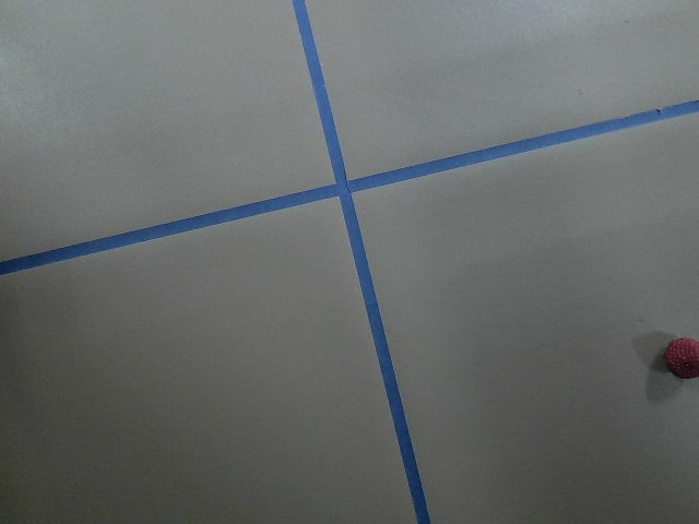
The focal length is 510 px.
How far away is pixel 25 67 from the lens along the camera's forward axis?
40.2 cm

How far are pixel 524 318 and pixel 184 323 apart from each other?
26.9cm

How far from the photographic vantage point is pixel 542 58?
41.3 centimetres

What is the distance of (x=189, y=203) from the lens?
401mm

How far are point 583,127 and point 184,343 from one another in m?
0.36

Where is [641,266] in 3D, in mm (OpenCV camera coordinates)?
(235, 2, 408)

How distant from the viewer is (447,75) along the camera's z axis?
41.1cm

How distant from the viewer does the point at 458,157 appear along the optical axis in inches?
16.07

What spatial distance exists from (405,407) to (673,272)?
24.2 cm

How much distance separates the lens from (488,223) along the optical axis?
407 mm

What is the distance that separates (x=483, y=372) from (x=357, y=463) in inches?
4.78

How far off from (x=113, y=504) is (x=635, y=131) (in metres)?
0.51

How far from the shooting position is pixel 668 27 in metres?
0.42

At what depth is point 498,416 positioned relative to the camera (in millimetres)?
401

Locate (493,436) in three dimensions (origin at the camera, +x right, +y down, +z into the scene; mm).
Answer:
(113, 135, 400)

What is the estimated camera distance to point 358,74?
1.341 ft

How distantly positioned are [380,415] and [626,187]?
0.885 ft

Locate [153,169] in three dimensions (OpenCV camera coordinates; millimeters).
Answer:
(-155, -75, 401)
